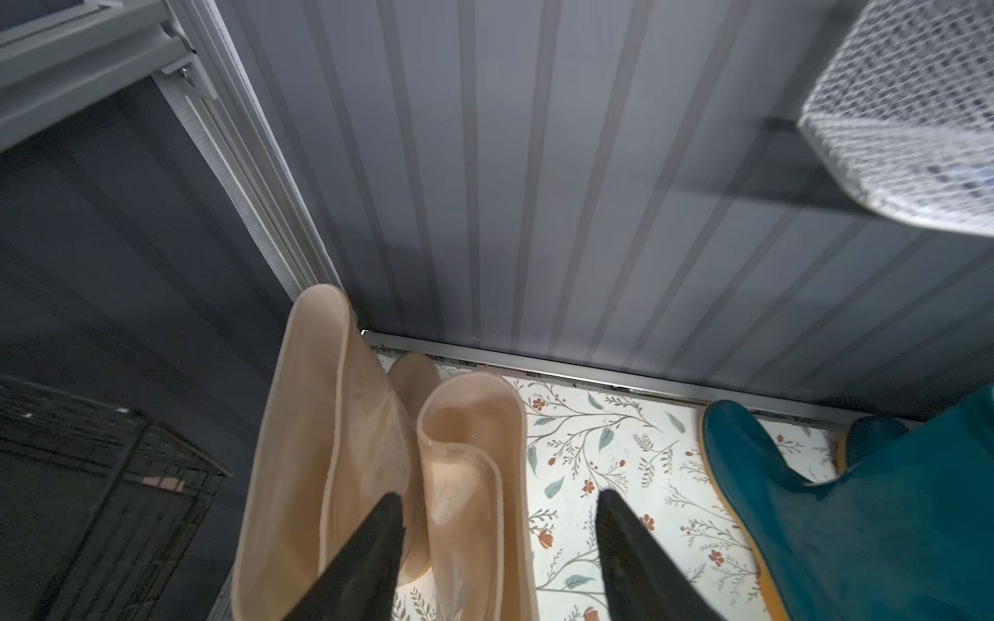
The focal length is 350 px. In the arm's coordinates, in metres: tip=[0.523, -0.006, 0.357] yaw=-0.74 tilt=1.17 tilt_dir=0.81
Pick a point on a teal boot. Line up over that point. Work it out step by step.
Teal boot: pixel (875, 544)
Spot straight below the gripper: (491, 548)
Gap right in the image ≈ 0.290 m
Gap up in the image ≈ 0.017 m
Image right, in the arm's axes = (cos(yaw), sin(yaw)) = (cos(-0.74), sin(-0.74)) = (0.738, -0.674)
Image up, in the arm's axes = (-sin(yaw), cos(yaw)) = (0.674, 0.738)
Move = gap right × image right + gap up × image up = 0.290 × (0.738, -0.674) + 0.017 × (0.674, 0.738) = (0.225, -0.183) m
New position = tip + move = (0.523, -0.006) + (0.225, -0.183) = (0.748, -0.189) m
Distance to move = √(0.225² + (-0.183)²) = 0.290 m
Lined up already (within 0.02 m)? 0.290 ≥ 0.02, so no
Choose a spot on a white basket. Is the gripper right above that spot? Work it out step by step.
White basket: pixel (895, 123)
Spot straight below the gripper: (491, 548)
Gap right in the image ≈ 0.230 m
Gap up in the image ≈ 0.181 m
Image right, in the arm's axes = (cos(yaw), sin(yaw)) = (cos(-0.74), sin(-0.74)) = (0.738, -0.674)
Image up, in the arm's axes = (-sin(yaw), cos(yaw)) = (0.674, 0.738)
Move = gap right × image right + gap up × image up = 0.230 × (0.738, -0.674) + 0.181 × (0.674, 0.738) = (0.292, -0.021) m
New position = tip + move = (0.523, -0.006) + (0.292, -0.021) = (0.815, -0.027) m
Distance to move = √(0.292² + (-0.021)²) = 0.293 m
Lined up (within 0.02 m)? 0.293 ≥ 0.02, so no
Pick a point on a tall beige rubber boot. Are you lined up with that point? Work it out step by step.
Tall beige rubber boot: pixel (336, 449)
Spot straight below the gripper: (491, 548)
Gap right in the image ≈ -0.075 m
Gap up in the image ≈ 0.037 m
Image right, in the arm's axes = (cos(yaw), sin(yaw)) = (cos(-0.74), sin(-0.74)) = (0.738, -0.674)
Image up, in the arm's axes = (-sin(yaw), cos(yaw)) = (0.674, 0.738)
Move = gap right × image right + gap up × image up = -0.075 × (0.738, -0.674) + 0.037 × (0.674, 0.738) = (-0.030, 0.078) m
New position = tip + move = (0.523, -0.006) + (-0.030, 0.078) = (0.493, 0.072) m
Distance to move = √((-0.030)² + 0.078²) = 0.084 m
Lined up (within 0.02 m)? 0.084 ≥ 0.02, so no
